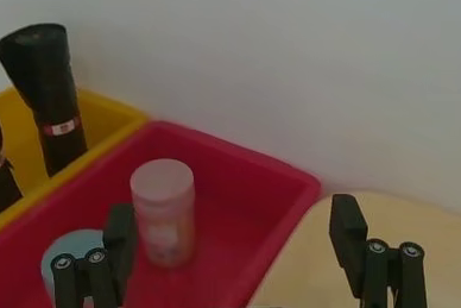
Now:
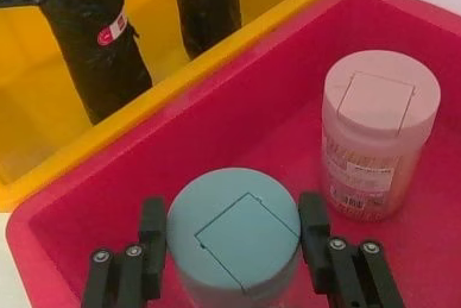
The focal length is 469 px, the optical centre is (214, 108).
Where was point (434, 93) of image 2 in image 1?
[188, 177]
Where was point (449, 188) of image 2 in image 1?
[223, 240]
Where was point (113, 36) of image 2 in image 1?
out of view
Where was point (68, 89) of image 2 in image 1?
out of view
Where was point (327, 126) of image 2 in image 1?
[135, 205]
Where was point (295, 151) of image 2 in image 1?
hidden
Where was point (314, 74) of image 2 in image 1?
hidden
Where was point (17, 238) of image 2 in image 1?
out of view
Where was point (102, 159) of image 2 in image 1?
out of view
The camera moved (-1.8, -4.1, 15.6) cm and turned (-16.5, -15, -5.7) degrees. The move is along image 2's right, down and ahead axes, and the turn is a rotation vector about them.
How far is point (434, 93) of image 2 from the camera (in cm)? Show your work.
Match in image 1: (188, 177)
Lens distortion: small
Corrected for the turn = (188, 177) rotated by (16.5, 15, 5.7) degrees = (313, 44)
Shift in x = 313 − 434 = -121 px
Pixels from centre = 313 − 214 = 99 px
Depth = (focal length × move right − pixels from centre × move ahead) / shift = (469 × (-1.8) − 99 × 15.6) / (-121) = (-844.2 − 1544.4) / (-121) = -2388.6 / (-121) = 19.7 cm
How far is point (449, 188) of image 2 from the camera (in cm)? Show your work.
Match in image 1: (223, 240)
Lens distortion: small
Corrected for the turn = (223, 240) rotated by (16.5, 15, 5.7) degrees = (341, 110)
Shift in x = 341 − 449 = -108 px
Pixels from centre = 341 − 214 = 127 px
Depth = (focal length × move right − pixels from centre × move ahead) / shift = (469 × (-1.8) − 127 × 15.6) / (-108) = (-844.2 − 1981.2) / (-108) = -2825.4 / (-108) = 26.2 cm
